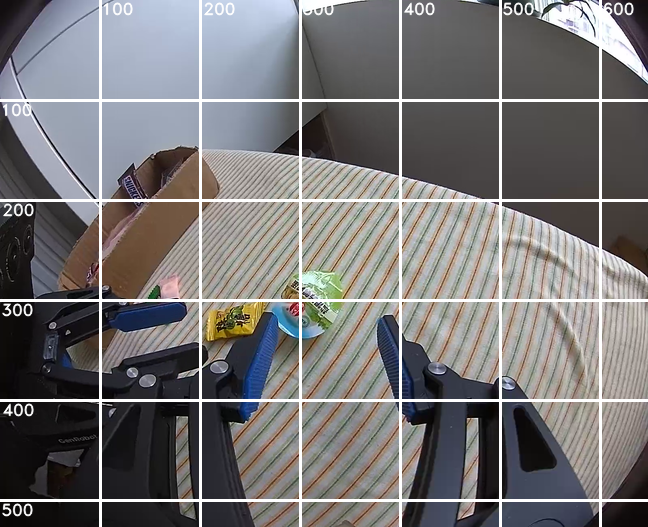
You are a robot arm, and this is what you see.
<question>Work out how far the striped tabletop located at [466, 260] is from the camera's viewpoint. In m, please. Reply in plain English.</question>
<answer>Maybe 0.16 meters.</answer>
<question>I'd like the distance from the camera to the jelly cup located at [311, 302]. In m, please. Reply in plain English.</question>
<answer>It's roughly 0.15 meters from the lens.</answer>
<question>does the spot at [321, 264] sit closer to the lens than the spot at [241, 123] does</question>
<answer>yes</answer>
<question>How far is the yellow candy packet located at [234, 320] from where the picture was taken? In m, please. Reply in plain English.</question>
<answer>Roughly 0.17 meters.</answer>
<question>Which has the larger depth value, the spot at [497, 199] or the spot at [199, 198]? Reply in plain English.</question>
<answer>The spot at [497, 199] is the farther one.</answer>
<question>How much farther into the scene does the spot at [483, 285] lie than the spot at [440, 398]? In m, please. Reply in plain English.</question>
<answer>My estimate is 0.08 meters.</answer>
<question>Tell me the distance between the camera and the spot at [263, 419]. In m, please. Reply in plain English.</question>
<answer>I'd say 0.13 meters.</answer>
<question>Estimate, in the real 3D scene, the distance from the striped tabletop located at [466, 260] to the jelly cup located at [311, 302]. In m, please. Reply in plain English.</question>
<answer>That's roughly 0.11 meters.</answer>
